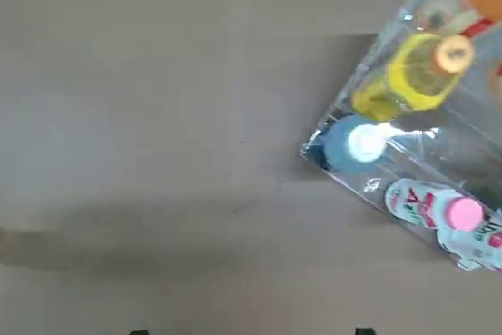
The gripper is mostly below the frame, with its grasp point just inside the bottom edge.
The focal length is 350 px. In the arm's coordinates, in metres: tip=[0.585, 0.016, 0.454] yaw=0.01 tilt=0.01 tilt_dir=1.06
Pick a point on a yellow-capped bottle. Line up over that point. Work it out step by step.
Yellow-capped bottle: at (426, 68)
Going straight down, the gripper lands at: (270, 211)
Gap right in the image ≈ 0.135 m
Gap up in the image ≈ 0.154 m
Image right, in the arm's axes = (cos(yaw), sin(yaw)) = (cos(0.01), sin(0.01)) = (1.000, 0.010)
Image up, in the arm's axes = (-sin(yaw), cos(yaw)) = (-0.010, 1.000)
Move = gap right × image right + gap up × image up = 0.135 × (1.000, 0.010) + 0.154 × (-0.010, 1.000) = (0.133, 0.155) m
Goal = tip + move = (0.585, 0.016) + (0.133, 0.155) = (0.718, 0.171) m
Distance to move = √(0.133² + 0.155²) = 0.204 m
Lined up before the move (within 0.02 m)? 0.204 ≥ 0.02, so no
